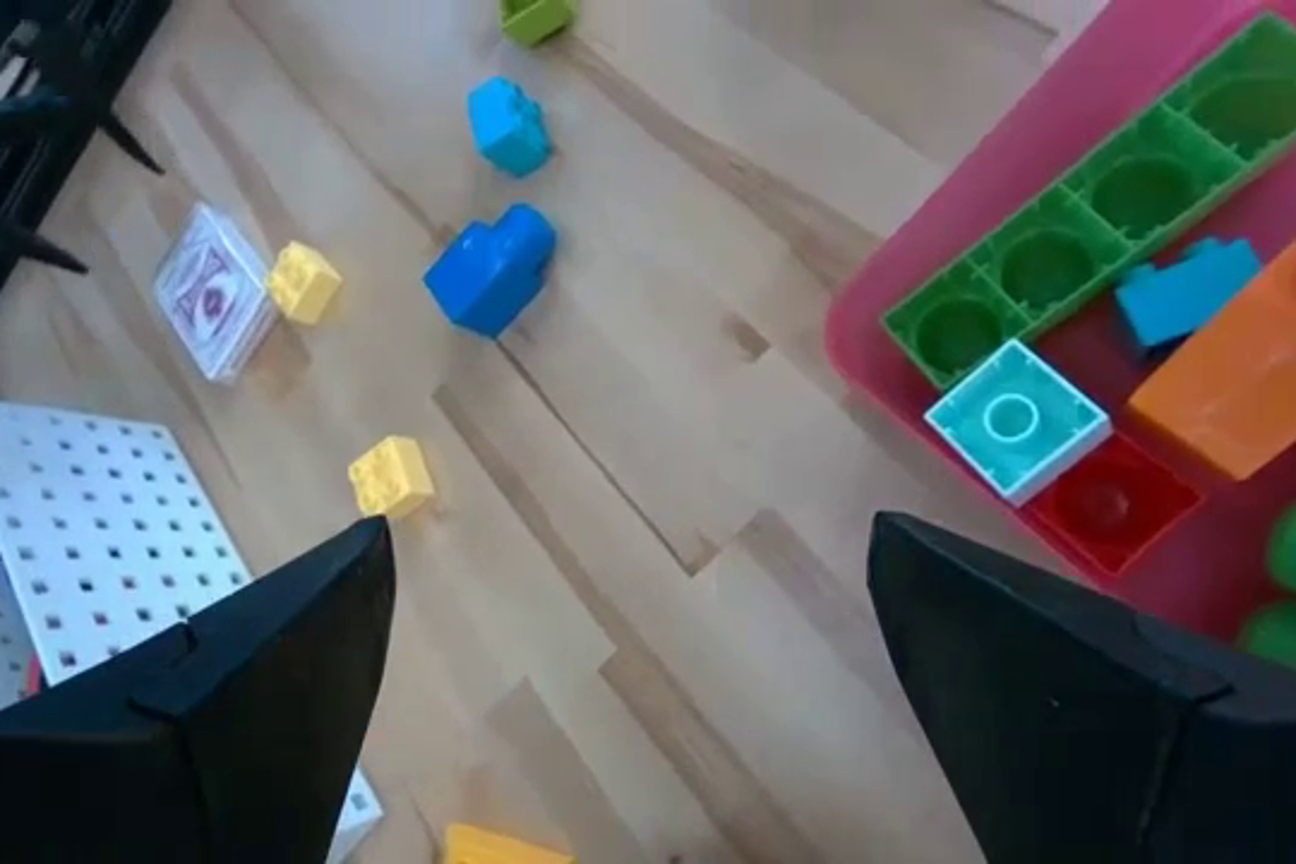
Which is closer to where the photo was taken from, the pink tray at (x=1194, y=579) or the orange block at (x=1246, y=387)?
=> the orange block
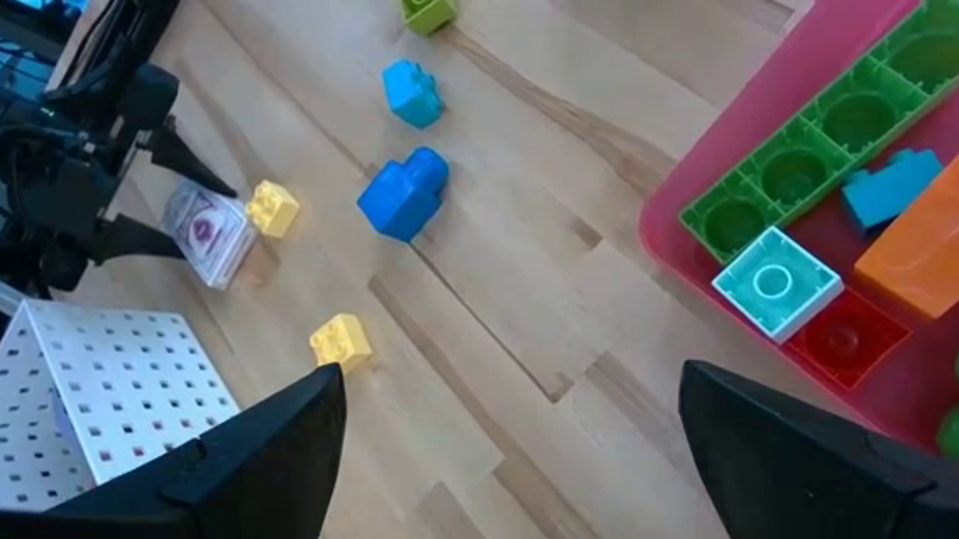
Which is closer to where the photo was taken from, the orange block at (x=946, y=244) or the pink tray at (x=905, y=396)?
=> the orange block
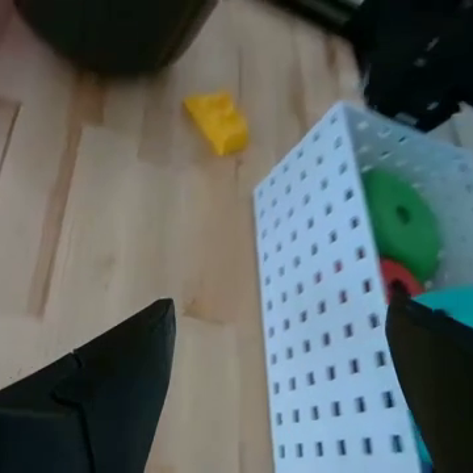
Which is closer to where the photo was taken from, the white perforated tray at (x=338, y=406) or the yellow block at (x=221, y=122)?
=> the white perforated tray
